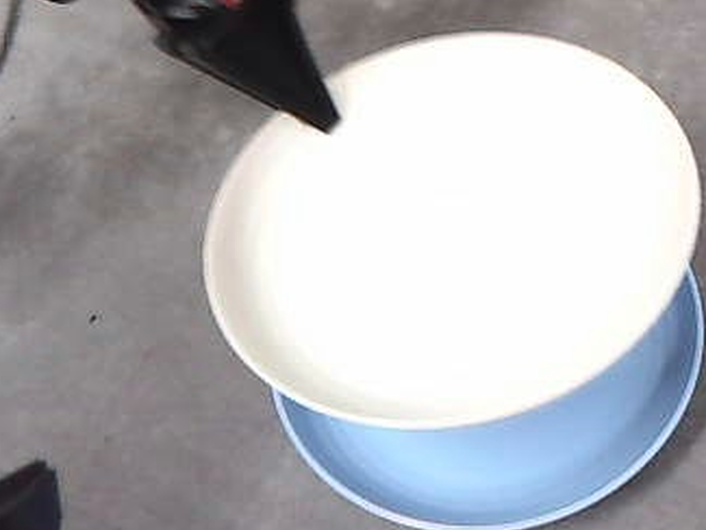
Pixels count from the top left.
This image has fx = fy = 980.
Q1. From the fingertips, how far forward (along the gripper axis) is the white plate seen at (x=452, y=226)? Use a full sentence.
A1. Moving straight along its axis, the tool tip reaches the level of the white plate seen at (x=452, y=226) after 28.7 cm.

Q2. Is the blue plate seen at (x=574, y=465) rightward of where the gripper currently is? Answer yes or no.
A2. Yes

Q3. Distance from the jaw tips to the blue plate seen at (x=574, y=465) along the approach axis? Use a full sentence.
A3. In the pointing direction, the distance still to close between the jaws and the blue plate seen at (x=574, y=465) is 25.6 cm.

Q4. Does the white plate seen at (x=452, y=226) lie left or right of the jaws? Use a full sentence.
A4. Horizontally, the white plate seen at (x=452, y=226) is offset from the gripper to the right.

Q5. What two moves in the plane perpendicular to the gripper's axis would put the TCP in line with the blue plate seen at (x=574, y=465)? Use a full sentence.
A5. To center the blue plate seen at (x=574, y=465) on the tool axis, the gripper moves 6.7 cm to the right and 16.5 cm down.

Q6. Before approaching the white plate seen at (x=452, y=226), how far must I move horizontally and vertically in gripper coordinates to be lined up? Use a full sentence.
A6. The sideways and vertical offset from the gripper's axis to the white plate seen at (x=452, y=226) is 1.5 cm to the right and 6.7 cm down.

